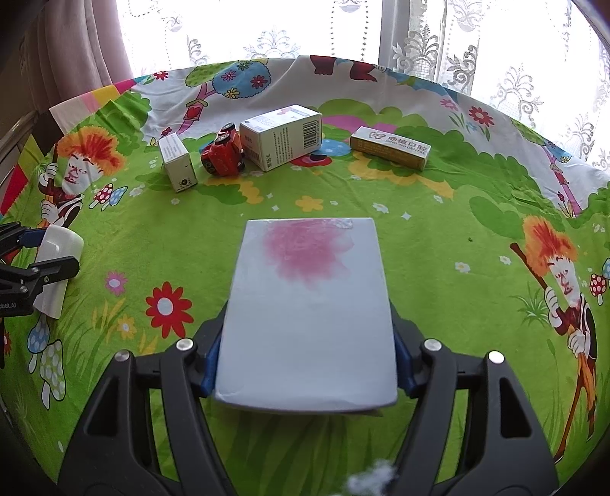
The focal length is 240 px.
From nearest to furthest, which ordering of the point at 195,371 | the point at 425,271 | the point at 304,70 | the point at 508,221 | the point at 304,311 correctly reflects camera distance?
the point at 195,371 < the point at 304,311 < the point at 425,271 < the point at 508,221 < the point at 304,70

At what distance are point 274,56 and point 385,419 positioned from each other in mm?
539

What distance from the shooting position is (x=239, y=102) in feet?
1.00

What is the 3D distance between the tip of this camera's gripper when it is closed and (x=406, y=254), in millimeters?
69

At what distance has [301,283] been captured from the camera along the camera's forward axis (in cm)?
9.5

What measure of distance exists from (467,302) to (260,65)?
409 mm

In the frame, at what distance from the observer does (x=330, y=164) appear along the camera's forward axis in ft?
0.69

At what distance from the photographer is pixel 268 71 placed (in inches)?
11.87

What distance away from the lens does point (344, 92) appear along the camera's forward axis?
289mm

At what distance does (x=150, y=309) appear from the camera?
11.8cm

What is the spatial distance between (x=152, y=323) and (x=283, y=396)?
0.323 feet

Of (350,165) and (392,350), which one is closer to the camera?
(392,350)

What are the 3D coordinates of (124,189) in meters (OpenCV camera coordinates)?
(-0.208, -0.055, 0.201)

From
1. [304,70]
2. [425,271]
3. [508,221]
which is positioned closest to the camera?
[425,271]

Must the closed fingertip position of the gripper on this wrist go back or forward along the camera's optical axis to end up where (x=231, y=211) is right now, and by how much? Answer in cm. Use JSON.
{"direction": "forward", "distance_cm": 4.2}

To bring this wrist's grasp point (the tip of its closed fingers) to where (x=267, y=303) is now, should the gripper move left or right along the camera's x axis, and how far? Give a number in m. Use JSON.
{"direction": "left", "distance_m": 0.017}

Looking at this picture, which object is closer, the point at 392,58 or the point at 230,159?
the point at 230,159

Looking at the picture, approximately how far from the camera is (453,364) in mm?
61

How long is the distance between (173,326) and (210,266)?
4.5 centimetres

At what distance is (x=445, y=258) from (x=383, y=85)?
274mm

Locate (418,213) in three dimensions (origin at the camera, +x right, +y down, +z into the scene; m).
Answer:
(0.085, -0.019, 0.168)

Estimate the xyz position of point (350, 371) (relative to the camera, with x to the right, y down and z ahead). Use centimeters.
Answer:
(1.5, 4.6, 7.1)

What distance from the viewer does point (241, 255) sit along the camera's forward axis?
10.4 cm

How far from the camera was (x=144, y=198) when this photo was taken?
0.19 m

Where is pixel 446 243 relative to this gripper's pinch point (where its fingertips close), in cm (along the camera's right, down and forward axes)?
(9.9, -3.2, 2.0)

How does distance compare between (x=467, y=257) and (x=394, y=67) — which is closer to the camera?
(x=467, y=257)

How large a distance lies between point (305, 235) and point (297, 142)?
0.420 ft
